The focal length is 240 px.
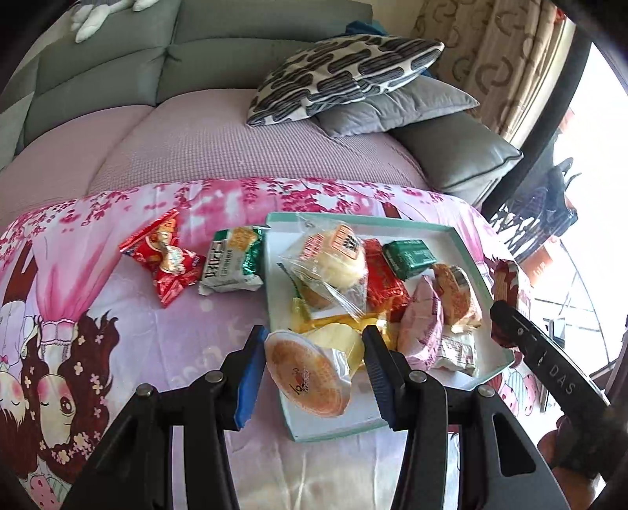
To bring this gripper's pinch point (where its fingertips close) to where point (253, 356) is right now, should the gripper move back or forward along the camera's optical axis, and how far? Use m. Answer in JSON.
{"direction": "back", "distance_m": 0.039}

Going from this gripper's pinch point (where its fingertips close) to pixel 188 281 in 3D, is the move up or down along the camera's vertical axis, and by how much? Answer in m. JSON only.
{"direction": "up", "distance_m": 0.024}

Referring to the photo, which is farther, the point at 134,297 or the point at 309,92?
the point at 309,92

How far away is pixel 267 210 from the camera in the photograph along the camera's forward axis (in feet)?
0.98

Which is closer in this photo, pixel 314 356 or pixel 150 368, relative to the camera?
pixel 314 356

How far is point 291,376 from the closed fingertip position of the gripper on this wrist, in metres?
0.04

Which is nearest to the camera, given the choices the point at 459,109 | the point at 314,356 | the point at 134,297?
the point at 314,356

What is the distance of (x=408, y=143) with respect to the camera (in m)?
0.52

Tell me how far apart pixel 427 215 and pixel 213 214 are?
339mm

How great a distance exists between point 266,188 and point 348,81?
0.28 metres

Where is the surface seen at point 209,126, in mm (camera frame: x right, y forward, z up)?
(-209, 393, 292)

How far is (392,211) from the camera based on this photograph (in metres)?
0.36

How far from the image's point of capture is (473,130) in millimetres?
428

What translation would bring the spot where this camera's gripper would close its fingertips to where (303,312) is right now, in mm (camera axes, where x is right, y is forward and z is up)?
(-7, 56, 1)

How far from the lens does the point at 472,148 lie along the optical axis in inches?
16.84

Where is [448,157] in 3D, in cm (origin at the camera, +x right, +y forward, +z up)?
(31.2, 45.0, 26.0)

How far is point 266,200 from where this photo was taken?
0.31 m

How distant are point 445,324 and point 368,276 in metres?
0.11

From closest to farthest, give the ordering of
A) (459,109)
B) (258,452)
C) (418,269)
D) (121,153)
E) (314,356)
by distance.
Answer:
(314,356), (258,452), (418,269), (121,153), (459,109)

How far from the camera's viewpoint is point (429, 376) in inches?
2.97

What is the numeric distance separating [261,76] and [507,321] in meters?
0.90

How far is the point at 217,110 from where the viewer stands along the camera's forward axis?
1.465 feet

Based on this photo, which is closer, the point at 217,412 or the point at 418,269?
the point at 217,412

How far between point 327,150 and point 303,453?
0.46 metres

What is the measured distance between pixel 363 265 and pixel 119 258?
0.883 feet

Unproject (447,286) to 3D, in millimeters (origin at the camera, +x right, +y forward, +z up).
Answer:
(165, 262, -20)

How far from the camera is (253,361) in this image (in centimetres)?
9.0
